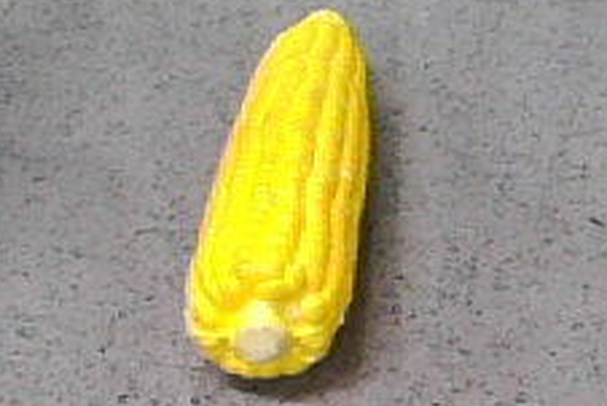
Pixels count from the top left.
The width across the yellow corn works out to 4.5 centimetres.
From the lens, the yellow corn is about 37.5 centimetres away.
